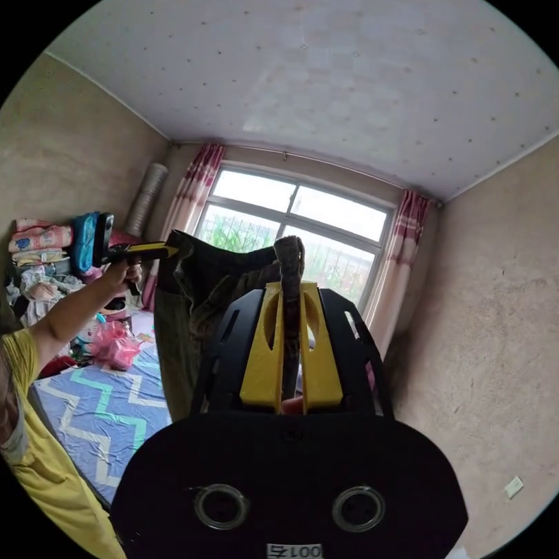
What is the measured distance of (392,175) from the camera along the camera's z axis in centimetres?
154.8

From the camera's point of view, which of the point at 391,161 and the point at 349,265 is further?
the point at 349,265

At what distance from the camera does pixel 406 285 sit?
5.059 ft

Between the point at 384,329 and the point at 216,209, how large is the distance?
225.5 centimetres

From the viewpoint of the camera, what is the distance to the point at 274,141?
5.687 ft

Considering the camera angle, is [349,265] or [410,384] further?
[349,265]

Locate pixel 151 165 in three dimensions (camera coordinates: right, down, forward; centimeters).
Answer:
(-167.2, -147.7, 194.8)

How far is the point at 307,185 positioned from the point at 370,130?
911 mm

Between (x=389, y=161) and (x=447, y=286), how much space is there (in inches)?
47.48

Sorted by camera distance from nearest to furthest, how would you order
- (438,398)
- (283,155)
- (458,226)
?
(438,398), (458,226), (283,155)

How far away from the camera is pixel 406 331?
5.290ft

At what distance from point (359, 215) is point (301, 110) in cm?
115.3

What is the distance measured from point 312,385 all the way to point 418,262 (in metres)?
2.07

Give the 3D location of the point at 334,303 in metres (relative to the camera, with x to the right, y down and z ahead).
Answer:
(0.028, 0.012, 0.097)

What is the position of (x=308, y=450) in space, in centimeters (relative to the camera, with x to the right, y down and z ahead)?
(0.7, 4.5, 3.9)

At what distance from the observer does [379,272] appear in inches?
68.60

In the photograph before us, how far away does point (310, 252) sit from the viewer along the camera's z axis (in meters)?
1.95

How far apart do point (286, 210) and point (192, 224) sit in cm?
104.9

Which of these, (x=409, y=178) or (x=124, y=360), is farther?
(x=409, y=178)

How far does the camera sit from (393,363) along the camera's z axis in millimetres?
1619

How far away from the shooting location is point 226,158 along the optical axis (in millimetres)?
2016

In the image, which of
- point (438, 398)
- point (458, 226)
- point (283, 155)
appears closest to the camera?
point (438, 398)

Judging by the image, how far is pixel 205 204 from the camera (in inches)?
86.23
